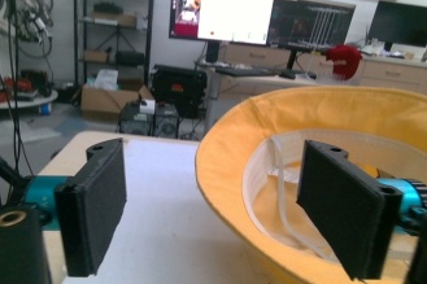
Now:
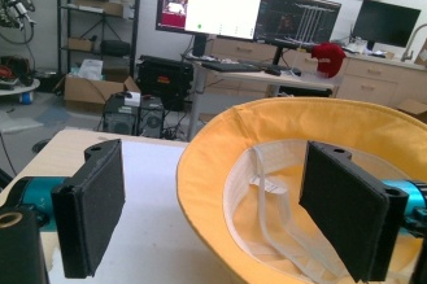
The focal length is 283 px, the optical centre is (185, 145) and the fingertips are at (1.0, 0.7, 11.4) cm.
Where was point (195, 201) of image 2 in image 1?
[215, 186]
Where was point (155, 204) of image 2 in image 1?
[173, 197]
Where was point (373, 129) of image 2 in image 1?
[394, 114]
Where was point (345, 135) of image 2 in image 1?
[366, 122]
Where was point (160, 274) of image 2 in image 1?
[180, 262]
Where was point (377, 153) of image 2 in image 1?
[399, 138]
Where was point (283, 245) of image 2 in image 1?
[305, 237]
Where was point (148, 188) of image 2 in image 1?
[166, 183]
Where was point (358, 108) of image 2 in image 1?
[378, 94]
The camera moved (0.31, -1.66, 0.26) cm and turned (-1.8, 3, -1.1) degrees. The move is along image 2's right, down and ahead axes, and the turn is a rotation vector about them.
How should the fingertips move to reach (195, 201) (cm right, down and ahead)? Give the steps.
In image 1: (215, 186)
Lens distortion: small
Without the rotation = (215, 186) rotated by (1.8, -3, 1.1) degrees = (199, 177)
Disparity in y = 177 - 201 = -24 px
Pixels from centre = 177 - 145 = 32 px
Depth = (focal length · move down - pixels from centre · move ahead) / disparity = (283 · (-1.66) - 32 · 0.26) / (-24) = (-469.78 - 8.32) / (-24) = -478.1 / (-24) = 19.9 cm
Right of the camera = (x - centre x) · depth / focal length = (195 - 185) · 19.9 / 283 = 0.7 cm
Down from the camera = (y - centre y) · depth / focal length = (201 - 145) · 19.9 / 283 = 3.9 cm
From the fingertips = (right, down, depth) - fingertips = (0.7, 3.9, 19.9) - (1.0, 0.7, 11.4) = (-0.3, 3.2, 8.5) cm
Would closing now pinch that exact spot? no
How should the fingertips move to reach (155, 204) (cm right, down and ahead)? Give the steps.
In image 1: (173, 197)
Lens distortion: small
Without the rotation = (173, 197) rotated by (1.8, -3, 1.1) degrees = (157, 188)
Disparity in y = 188 - 204 = -16 px
Pixels from centre = 188 - 145 = 43 px
Depth = (focal length · move down - pixels from centre · move ahead) / disparity = (283 · (-1.66) - 43 · 0.26) / (-16) = (-469.78 - 11.18) / (-16) = -480.96 / (-16) = 30.1 cm
Right of the camera = (x - centre x) · depth / focal length = (155 - 185) · 30.1 / 283 = -3.2 cm
Down from the camera = (y - centre y) · depth / focal length = (204 - 145) · 30.1 / 283 = 6.3 cm
From the fingertips = (right, down, depth) - fingertips = (-3.2, 6.3, 30.1) - (1.0, 0.7, 11.4) = (-4.2, 5.6, 18.7) cm
Would closing now pinch that exact spot? no
